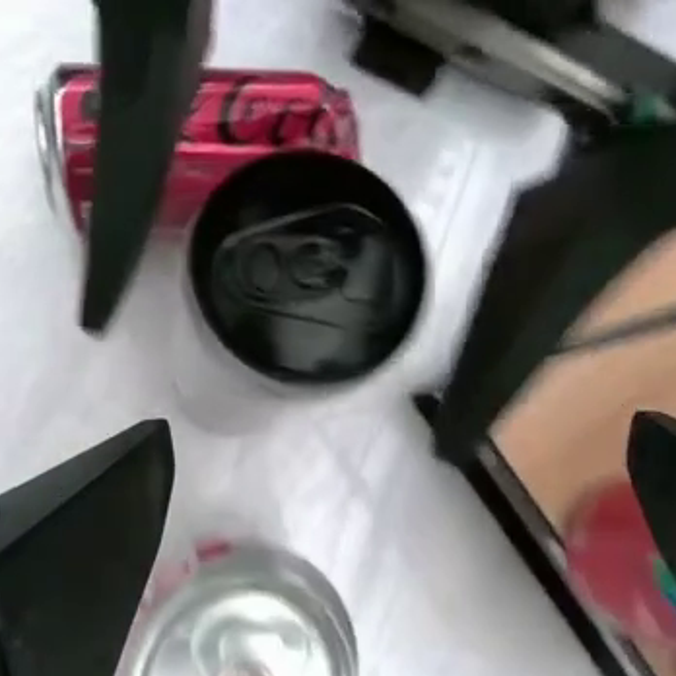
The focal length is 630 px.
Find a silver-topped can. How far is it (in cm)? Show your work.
Location: (239, 632)
Opposite edges: (148, 619), (348, 619)
Apparent size = 348 - 148 = 200 px
Actual size ≈ 4.9 cm
Depth = focal length * actual size / apparent size = 630 * 4.9 / 200 = 15.4 cm
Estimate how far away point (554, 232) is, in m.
0.13
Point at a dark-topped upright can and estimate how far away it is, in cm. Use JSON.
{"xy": [302, 272], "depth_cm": 13.5}
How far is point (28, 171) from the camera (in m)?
0.27
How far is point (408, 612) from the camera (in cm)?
28.4
